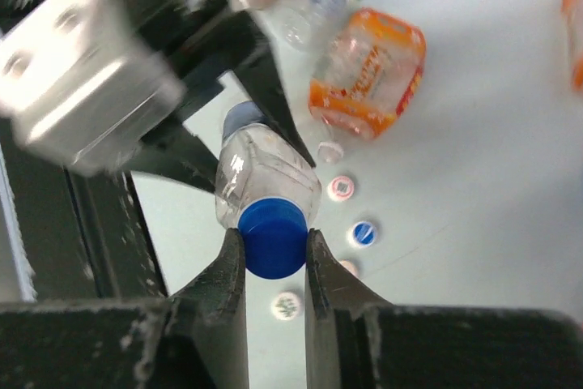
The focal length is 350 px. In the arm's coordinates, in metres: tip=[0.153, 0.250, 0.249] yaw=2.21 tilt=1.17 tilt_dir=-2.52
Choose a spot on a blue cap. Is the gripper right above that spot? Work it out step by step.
Blue cap: at (271, 226)
Going straight down, the gripper lands at: (269, 273)
Error right in the picture ≈ -0.003 m
Error up in the picture ≈ 0.001 m
Picture right, in the arm's axes = (cos(yaw), sin(yaw)) = (cos(2.21), sin(2.21)) = (-0.597, 0.803)
Picture up, in the arm's axes = (-sin(yaw), cos(yaw)) = (-0.803, -0.597)
Move = error right * picture right + error up * picture up = -0.003 * (-0.597, 0.803) + 0.001 * (-0.803, -0.597) = (0.001, -0.003) m
New position = tip + move = (0.153, 0.250) + (0.001, -0.003) = (0.154, 0.247) m
Length of the move = sqrt(0.001^2 + (-0.003)^2) = 0.003 m
Lined up (within 0.02 m)? 0.003 < 0.02, so yes
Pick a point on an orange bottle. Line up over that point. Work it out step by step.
Orange bottle: at (369, 69)
Going straight down, the gripper lands at: (269, 273)
Error right in the picture ≈ 0.117 m
Error up in the picture ≈ 0.235 m
Picture right, in the arm's axes = (cos(yaw), sin(yaw)) = (cos(2.21), sin(2.21)) = (-0.597, 0.803)
Picture up, in the arm's axes = (-sin(yaw), cos(yaw)) = (-0.803, -0.597)
Move = error right * picture right + error up * picture up = 0.117 * (-0.597, 0.803) + 0.235 * (-0.803, -0.597) = (-0.259, -0.046) m
New position = tip + move = (0.153, 0.250) + (-0.259, -0.046) = (-0.106, 0.204) m
Length of the move = sqrt((-0.259)^2 + (-0.046)^2) = 0.263 m
Already lined up (within 0.02 m)? 0.263 >= 0.02, so no
